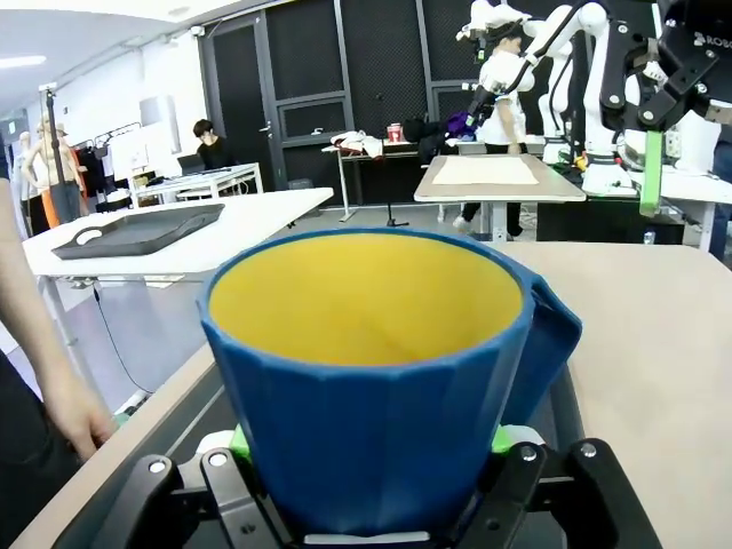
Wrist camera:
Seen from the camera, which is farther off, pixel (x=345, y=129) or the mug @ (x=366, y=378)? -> Pixel (x=345, y=129)
